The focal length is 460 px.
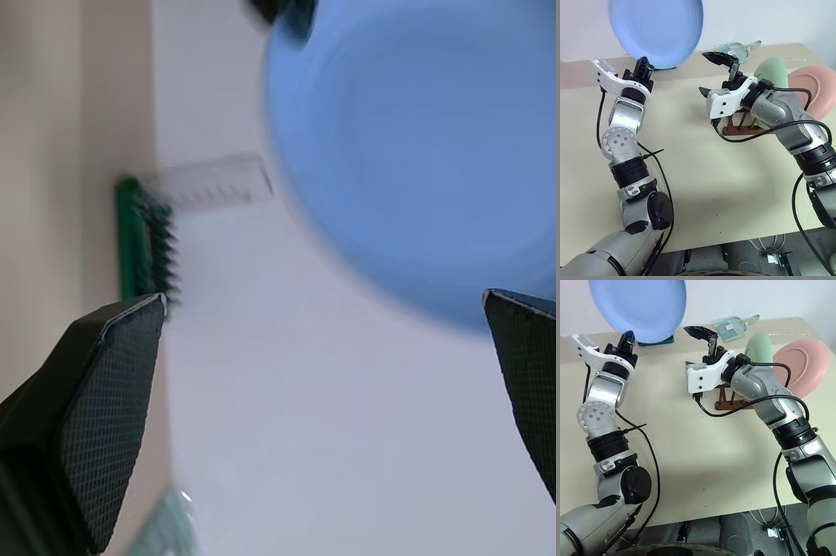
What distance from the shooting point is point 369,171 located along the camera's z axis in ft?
0.591

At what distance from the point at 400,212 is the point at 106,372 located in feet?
0.445

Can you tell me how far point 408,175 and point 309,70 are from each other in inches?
2.24

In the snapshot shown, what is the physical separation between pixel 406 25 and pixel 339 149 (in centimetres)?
6.3

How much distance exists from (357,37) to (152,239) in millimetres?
430

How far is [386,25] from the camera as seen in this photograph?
18.8 cm

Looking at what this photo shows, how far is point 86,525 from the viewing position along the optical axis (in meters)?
0.063

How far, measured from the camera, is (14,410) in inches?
2.37

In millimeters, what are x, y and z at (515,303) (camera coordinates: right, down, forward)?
(47, 5, 91)

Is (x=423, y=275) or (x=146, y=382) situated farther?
(x=423, y=275)

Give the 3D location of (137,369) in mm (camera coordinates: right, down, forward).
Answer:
(-26, 17, 85)

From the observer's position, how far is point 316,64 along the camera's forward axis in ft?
0.594

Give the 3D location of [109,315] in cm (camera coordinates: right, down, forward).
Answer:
(-2.9, 0.6, 7.9)

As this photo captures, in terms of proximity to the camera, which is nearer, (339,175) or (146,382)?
(146,382)

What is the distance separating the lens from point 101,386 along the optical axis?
2.69 inches

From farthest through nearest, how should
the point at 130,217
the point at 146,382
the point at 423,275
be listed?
the point at 130,217 → the point at 423,275 → the point at 146,382

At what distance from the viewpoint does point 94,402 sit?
0.066 metres

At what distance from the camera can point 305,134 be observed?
17.6cm

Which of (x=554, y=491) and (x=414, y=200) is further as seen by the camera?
(x=414, y=200)

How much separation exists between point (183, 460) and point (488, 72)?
610mm

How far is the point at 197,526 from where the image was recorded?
0.635 metres

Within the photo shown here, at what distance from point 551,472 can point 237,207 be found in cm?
60.6

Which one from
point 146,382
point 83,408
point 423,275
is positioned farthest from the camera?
point 423,275
